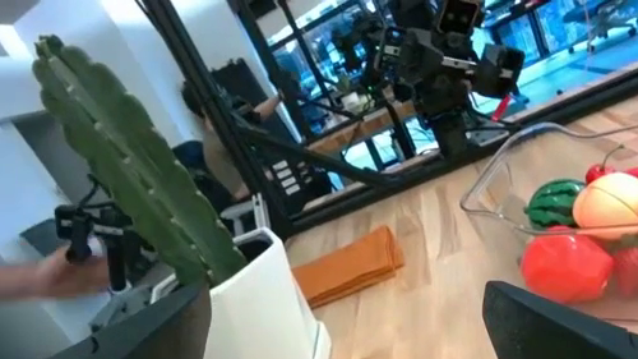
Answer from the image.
I'm aiming for the produce at (567, 266): left or right from here?
[A] right
[B] left
[A]
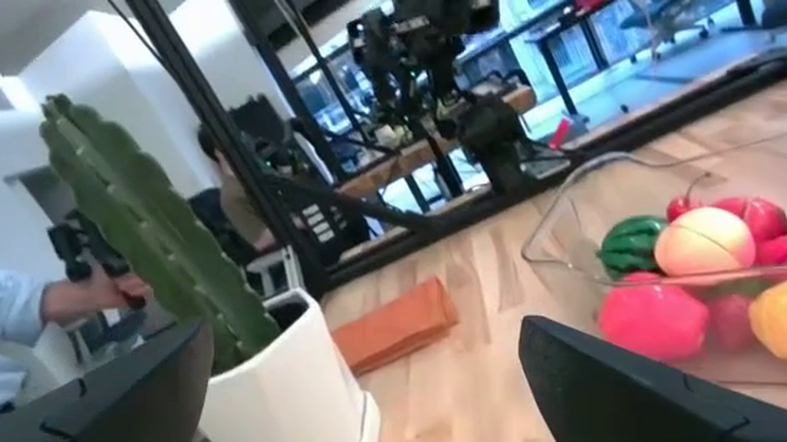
I'm aiming for the peach-coloured ball at (705, 244): left or right from here?
[A] left
[B] right
[B]
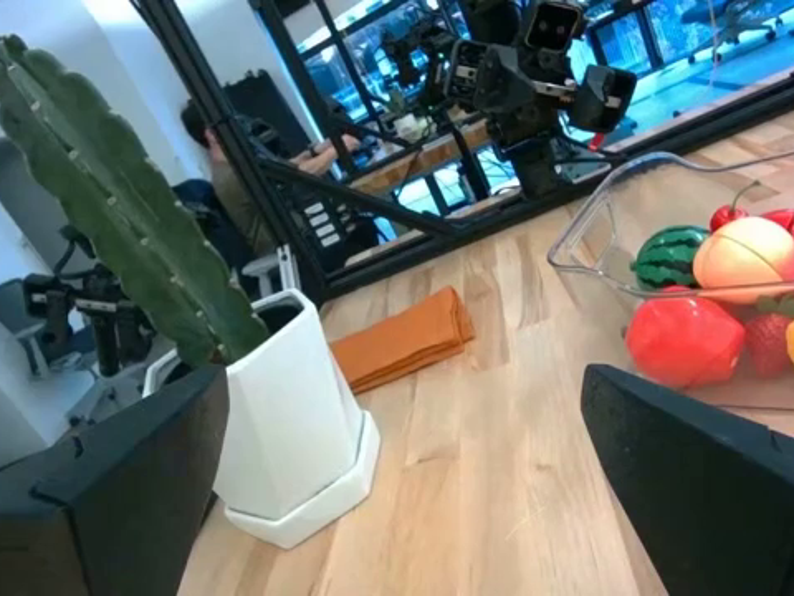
I'm aiming for the strawberry at (766, 328): left or right from here?
[A] left
[B] right
[B]
